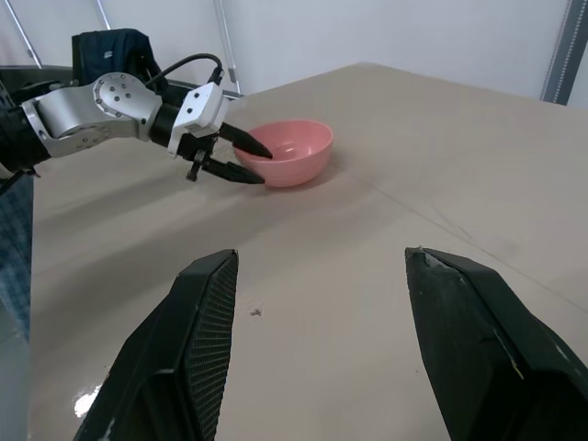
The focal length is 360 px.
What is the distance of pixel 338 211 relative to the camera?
413 mm

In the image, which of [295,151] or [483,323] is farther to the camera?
[295,151]

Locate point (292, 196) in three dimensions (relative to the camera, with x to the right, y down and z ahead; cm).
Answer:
(0.4, -3.0, 44.4)

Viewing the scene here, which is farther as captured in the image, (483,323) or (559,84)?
(559,84)

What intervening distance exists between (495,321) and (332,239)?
313mm

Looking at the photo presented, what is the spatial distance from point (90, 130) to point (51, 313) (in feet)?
0.594

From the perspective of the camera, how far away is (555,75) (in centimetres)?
75.7

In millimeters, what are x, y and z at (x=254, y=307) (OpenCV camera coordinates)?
(-29, 74, 308)

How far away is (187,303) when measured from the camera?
70mm

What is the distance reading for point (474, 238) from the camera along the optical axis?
35.0cm

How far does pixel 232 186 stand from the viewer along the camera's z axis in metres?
0.479

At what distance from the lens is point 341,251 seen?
14.14 inches

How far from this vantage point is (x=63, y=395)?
27.1 cm

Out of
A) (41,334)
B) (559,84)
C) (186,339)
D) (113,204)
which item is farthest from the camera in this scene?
(559,84)

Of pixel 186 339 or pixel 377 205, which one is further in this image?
pixel 377 205

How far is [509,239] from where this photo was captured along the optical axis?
0.343m

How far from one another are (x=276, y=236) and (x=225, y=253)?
291 millimetres

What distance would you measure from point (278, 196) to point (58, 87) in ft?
0.842

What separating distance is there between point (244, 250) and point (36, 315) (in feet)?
0.672

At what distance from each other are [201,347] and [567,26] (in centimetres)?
98.0

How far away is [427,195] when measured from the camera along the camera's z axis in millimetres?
417

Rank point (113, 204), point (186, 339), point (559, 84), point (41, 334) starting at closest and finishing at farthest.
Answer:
1. point (186, 339)
2. point (41, 334)
3. point (113, 204)
4. point (559, 84)

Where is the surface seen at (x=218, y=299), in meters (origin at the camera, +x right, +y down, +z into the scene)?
(-0.016, 0.018, 0.080)
